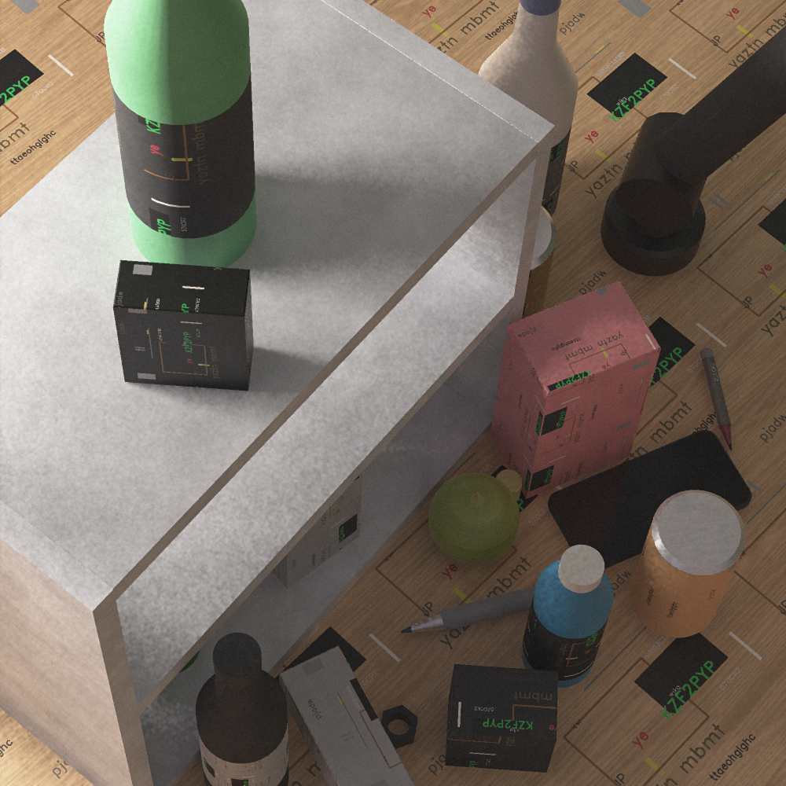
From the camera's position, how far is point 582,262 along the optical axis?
171.1 centimetres

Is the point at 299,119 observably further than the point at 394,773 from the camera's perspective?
No

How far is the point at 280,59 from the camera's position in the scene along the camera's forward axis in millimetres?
1324

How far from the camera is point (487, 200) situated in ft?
4.216

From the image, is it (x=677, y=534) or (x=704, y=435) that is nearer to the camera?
(x=677, y=534)

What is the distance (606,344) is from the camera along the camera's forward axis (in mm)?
1479

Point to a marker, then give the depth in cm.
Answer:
(475, 611), 154.1 cm

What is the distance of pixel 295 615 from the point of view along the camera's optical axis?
153.3cm

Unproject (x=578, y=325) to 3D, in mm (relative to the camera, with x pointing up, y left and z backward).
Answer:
(48, -132, -1486)

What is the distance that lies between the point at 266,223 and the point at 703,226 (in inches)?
21.38

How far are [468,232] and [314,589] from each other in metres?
0.299

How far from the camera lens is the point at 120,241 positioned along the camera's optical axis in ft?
4.112

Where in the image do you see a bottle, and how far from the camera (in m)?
(568, 615), 1.428 m

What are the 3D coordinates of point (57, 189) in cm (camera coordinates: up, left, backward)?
(12.4, 20.4, -127.0)

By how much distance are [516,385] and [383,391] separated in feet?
0.456

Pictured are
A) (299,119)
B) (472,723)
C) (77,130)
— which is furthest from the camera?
(77,130)

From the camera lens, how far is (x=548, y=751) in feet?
4.790

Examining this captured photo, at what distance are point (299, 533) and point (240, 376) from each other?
20.9 centimetres

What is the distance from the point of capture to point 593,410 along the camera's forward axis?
151.9 centimetres
